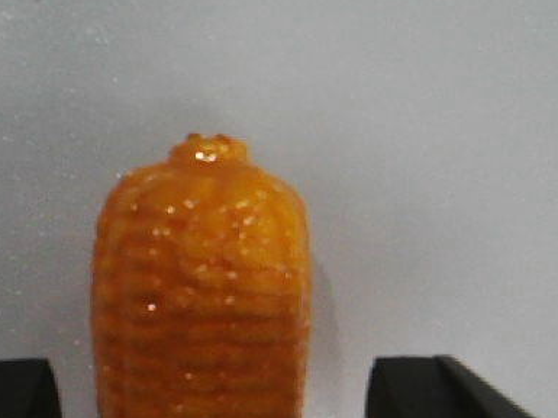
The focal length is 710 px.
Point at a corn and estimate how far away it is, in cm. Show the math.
Location: (203, 370)
Opposite edges: (94, 359), (307, 359)
Span in the image = 307 − 94 = 213 px
Physical span ≈ 3.9 cm
Depth = focal length × physical span / span in the image = 710 × 3.9 / 213 = 13.0 cm
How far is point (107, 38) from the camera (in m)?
0.17
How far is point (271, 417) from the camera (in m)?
0.12
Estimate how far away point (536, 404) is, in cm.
16.7
